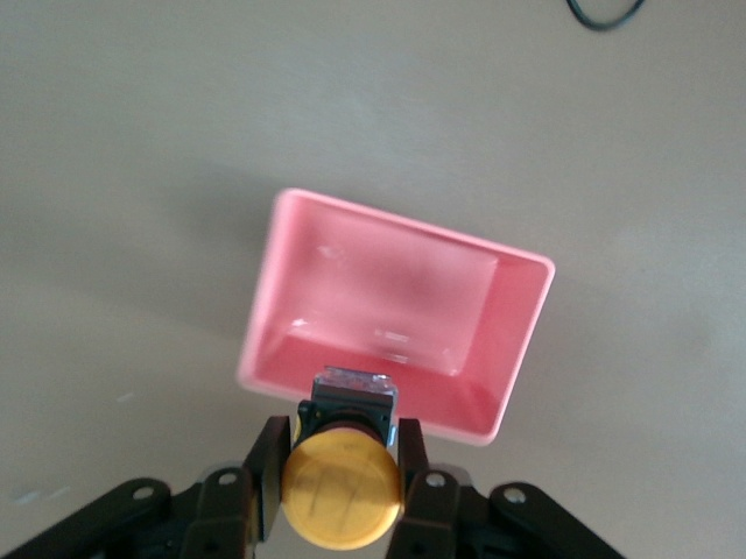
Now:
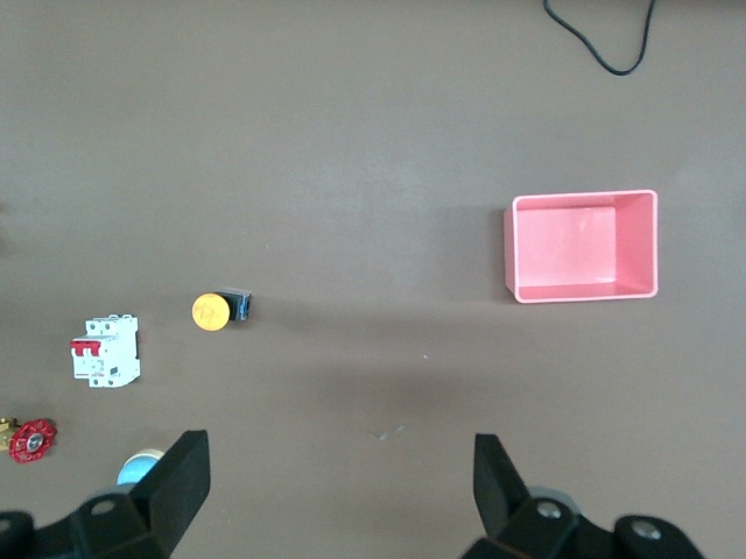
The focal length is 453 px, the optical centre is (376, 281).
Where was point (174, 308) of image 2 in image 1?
out of view
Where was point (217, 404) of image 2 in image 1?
out of view
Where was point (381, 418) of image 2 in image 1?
[28, 470]
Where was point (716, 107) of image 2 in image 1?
[720, 146]
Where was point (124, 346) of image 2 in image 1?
out of view
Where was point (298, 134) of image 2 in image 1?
out of view
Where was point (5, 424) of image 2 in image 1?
out of view
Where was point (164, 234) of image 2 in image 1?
out of view
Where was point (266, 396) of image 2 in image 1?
out of view
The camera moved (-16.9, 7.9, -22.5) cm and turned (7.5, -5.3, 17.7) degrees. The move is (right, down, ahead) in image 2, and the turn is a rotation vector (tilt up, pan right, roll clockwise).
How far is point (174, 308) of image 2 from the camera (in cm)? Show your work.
Same point in image 1: out of view, so can't triangulate
Depth by eye ≈ 54.3 cm
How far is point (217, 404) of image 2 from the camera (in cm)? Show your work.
Same point in image 1: out of view, so can't triangulate
Depth by eye ≈ 55.1 cm
